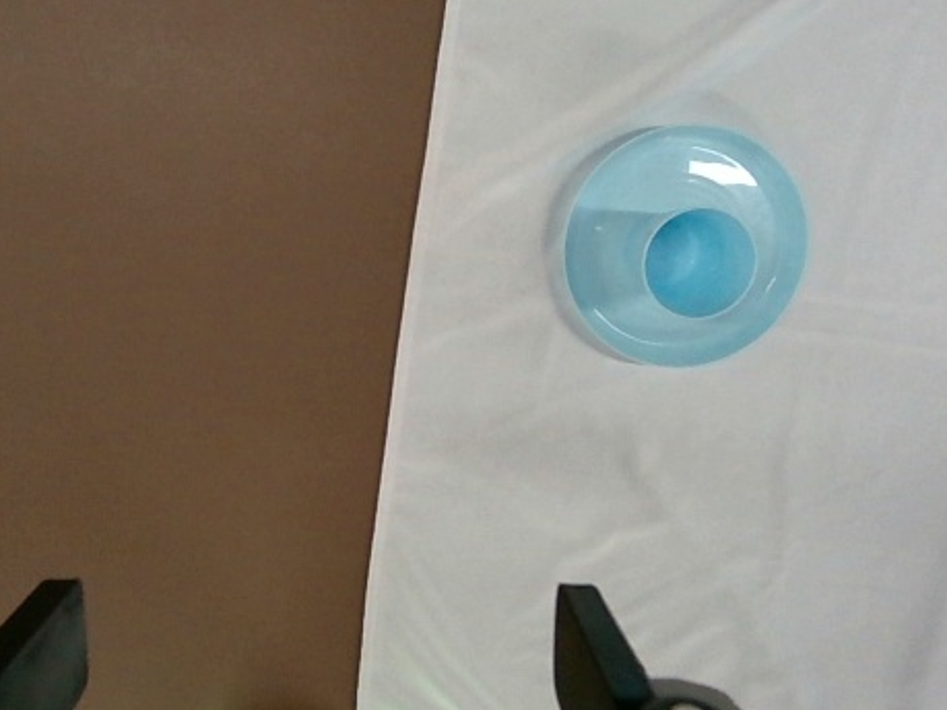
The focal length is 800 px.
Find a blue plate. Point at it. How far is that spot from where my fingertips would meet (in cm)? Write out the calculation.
Where the fingertips would meet: pixel (319, 629), depth ≈ 16.4 cm
Blue plate: pixel (686, 234), depth ≈ 58.9 cm
Forward = object depth − fingertip depth = 58.9 − 16.4 = 42.5 cm
Right of the fingertips ≈ 24.4 cm
Down from the fingertips ≈ -13.1 cm
Total distance = √(forward² + right² + down²) = √(42.5² + 24.4² + (-13.1)²) = 50.7 cm
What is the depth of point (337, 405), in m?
0.652
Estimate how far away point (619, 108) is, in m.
0.598
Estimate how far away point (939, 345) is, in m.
0.625
